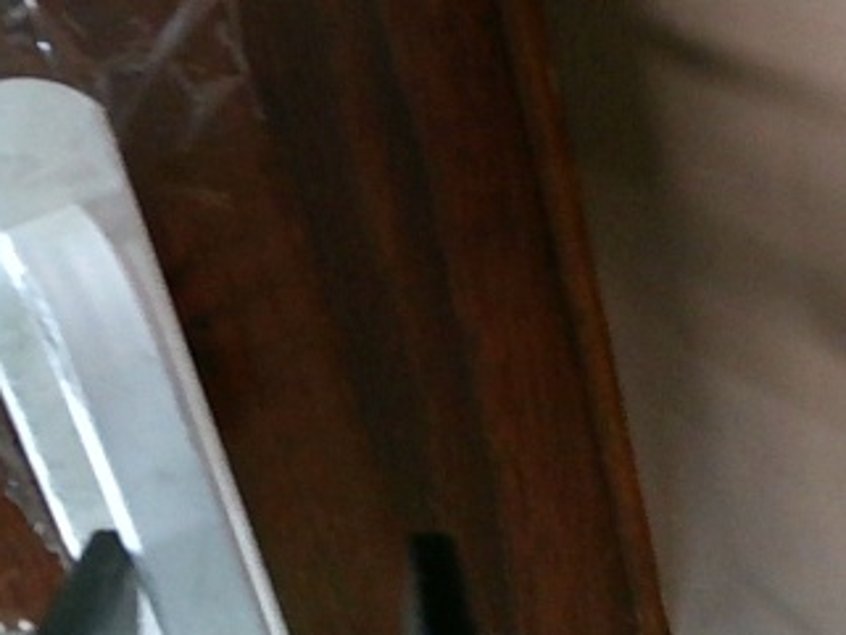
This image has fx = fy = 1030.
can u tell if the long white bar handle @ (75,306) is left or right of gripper left
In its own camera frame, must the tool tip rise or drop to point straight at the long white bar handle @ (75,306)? up
